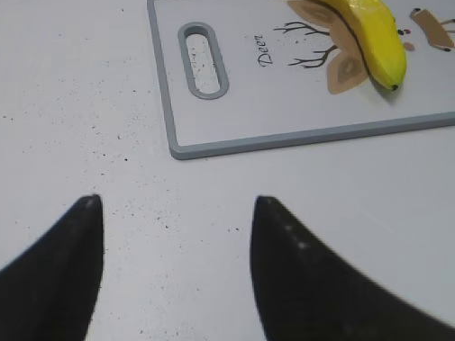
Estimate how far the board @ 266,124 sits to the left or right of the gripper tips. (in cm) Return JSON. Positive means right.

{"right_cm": 8.4}

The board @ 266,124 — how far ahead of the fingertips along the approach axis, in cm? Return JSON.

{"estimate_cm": 27.3}

